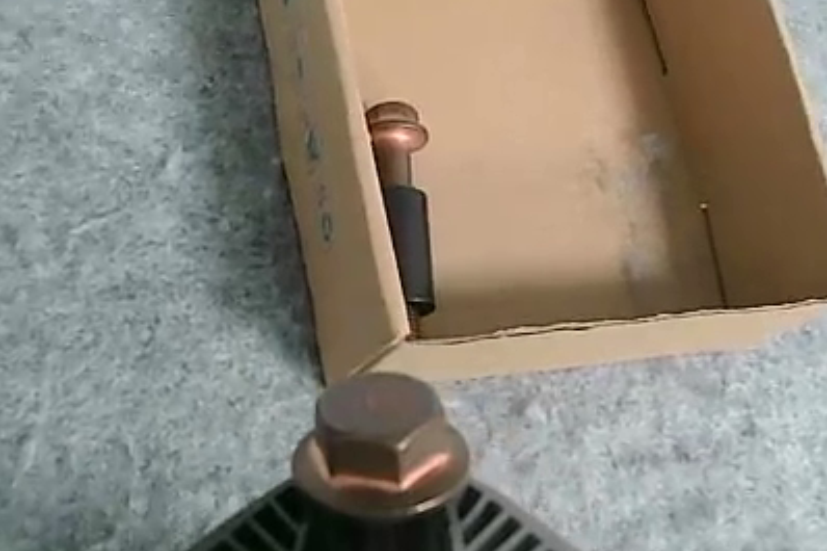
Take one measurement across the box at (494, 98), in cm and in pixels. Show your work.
Actual span ≈ 15.9 cm
Edges: (278, 122), (793, 67)
Span in the image = √((793 − 278)² + (122 − 67)²) = 518 px
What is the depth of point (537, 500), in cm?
27.0
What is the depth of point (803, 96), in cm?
28.7
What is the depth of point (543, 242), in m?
0.296
